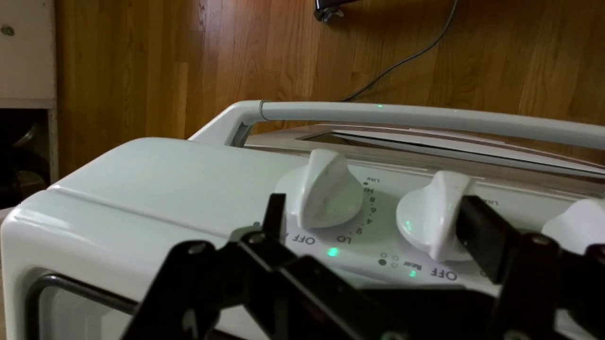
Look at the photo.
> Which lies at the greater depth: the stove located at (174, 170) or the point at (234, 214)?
The stove located at (174, 170).
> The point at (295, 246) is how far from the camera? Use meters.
0.182 m.
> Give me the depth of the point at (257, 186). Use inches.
8.8 in.
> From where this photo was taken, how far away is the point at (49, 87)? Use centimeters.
141.1 cm.
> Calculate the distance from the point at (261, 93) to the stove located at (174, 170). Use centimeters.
95.2 cm.
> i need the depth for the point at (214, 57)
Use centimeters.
119.1 cm.
